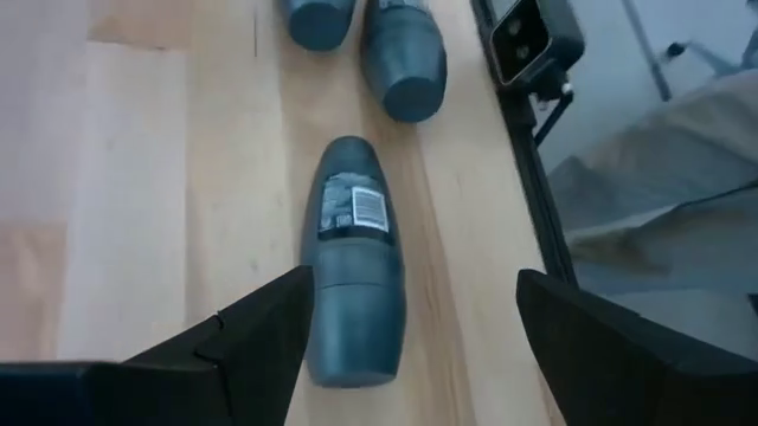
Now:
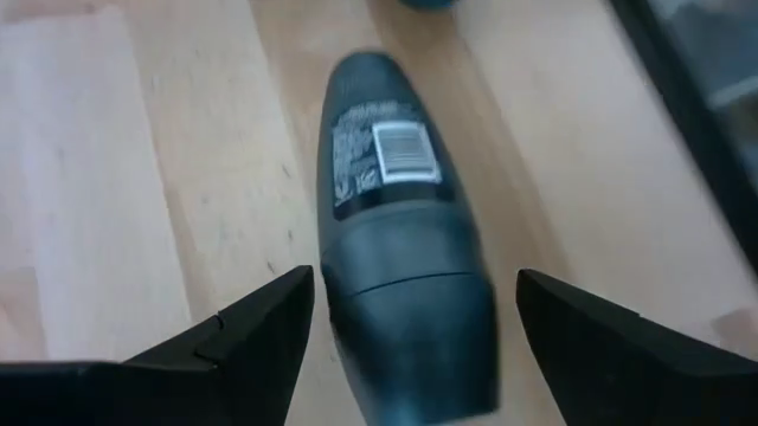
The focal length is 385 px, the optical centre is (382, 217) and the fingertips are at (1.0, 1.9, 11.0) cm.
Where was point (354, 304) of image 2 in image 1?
[319, 294]
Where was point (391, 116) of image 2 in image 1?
[365, 184]
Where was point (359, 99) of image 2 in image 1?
[346, 168]
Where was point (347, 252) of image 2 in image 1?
[322, 262]
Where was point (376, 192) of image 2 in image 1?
[348, 228]
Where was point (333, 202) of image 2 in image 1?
[318, 229]
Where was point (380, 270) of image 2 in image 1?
[340, 276]
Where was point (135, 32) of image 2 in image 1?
[190, 77]
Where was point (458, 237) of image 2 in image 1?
[393, 266]
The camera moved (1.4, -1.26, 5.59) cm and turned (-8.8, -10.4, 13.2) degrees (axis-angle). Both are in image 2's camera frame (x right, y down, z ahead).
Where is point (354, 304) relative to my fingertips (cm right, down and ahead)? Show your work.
In image 1: (319, 294)
Lens distortion: small
Corrected for the turn = (319, 294) rotated by (8.8, 10.4, -13.2) degrees = (401, 238)
Parallax in y = 238 - 304 = -66 px
Pixels from centre = 238 - 217 = 21 px
Depth = (focal length · move down - pixels from centre · move ahead) / parallax = (385 · (-1.26) - 21 · 5.59) / (-66) = (-485.1 - 117.39) / (-66) = -602.49 / (-66) = 9.1 cm
Right of the camera = (x - centre x) · depth / focal length = (354 - 382) · 9.1 / 385 = -0.7 cm
Down from the camera = (y - centre y) · depth / focal length = (304 - 217) · 9.1 / 385 = 2.1 cm
Offset = (right, down, depth) - fingertips = (-0.7, 2.1, 9.1) - (1.0, 1.9, 11.0) = (-1.7, 0.2, -1.9) cm
Between the fingers? yes
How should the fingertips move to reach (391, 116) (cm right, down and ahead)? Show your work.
In image 1: (365, 184)
Lens distortion: small
Corrected for the turn = (365, 184) rotated by (8.8, 10.4, -13.2) degrees = (421, 120)
Parallax in x = 421 - 391 = 30 px
Pixels from centre = 421 - 382 = 39 px
Depth = (focal length · move right - pixels from centre · move ahead) / parallax = (385 · 1.4 - 39 · 5.59) / 30 = (539 - 218.01) / 30 = 320.99 / 30 = 10.7 cm
Right of the camera = (x - centre x) · depth / focal length = (391 - 382) · 10.7 / 385 = 0.3 cm
Down from the camera = (y - centre y) · depth / focal length = (116 - 217) · 10.7 / 385 = -2.8 cm
Offset = (right, down, depth) - fingertips = (0.3, -2.8, 10.7) - (1.0, 1.9, 11.0) = (-0.7, -4.7, -0.3) cm
Between the fingers? no
